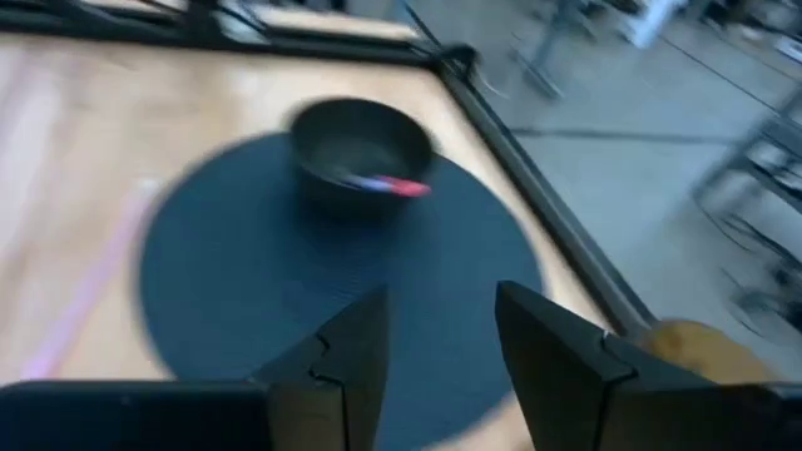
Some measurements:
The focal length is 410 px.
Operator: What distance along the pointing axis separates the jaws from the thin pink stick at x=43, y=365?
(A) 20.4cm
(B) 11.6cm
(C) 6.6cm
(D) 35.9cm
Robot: B
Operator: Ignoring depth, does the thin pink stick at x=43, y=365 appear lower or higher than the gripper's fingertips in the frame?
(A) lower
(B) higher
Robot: A
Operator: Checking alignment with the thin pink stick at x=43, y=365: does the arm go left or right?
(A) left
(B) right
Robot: A
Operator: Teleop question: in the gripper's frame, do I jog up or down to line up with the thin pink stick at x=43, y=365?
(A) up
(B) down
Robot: B
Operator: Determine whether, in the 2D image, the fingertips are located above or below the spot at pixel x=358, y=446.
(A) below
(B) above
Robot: B
